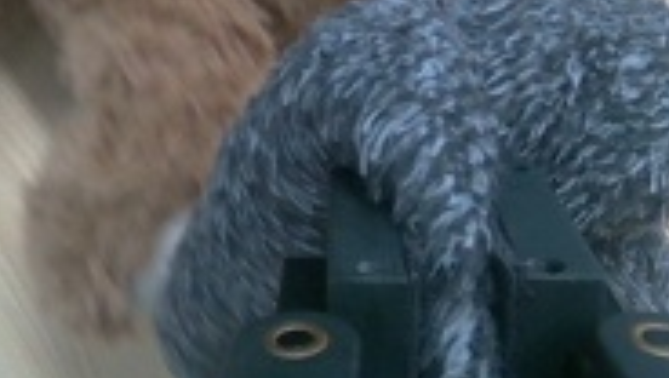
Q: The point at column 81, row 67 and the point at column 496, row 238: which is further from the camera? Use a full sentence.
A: Checking the point at column 81, row 67 against the point at column 496, row 238, the farther from the camera turns out to be the point at column 81, row 67.
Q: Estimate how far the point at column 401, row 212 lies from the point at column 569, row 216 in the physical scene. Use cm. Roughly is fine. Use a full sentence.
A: The point at column 569, row 216 and the point at column 401, row 212 sit about 2 centimeters from each other.
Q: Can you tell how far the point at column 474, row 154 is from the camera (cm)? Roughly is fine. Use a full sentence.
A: The distance from the camera to the point at column 474, row 154 is 9 centimeters.
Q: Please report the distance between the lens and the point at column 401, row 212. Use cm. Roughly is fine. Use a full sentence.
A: In camera coordinates, the point at column 401, row 212 has a depth of 9 centimeters.
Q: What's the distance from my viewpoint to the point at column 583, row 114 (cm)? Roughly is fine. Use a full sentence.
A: Looking through the camera, the point at column 583, row 114 is about 11 centimeters away.
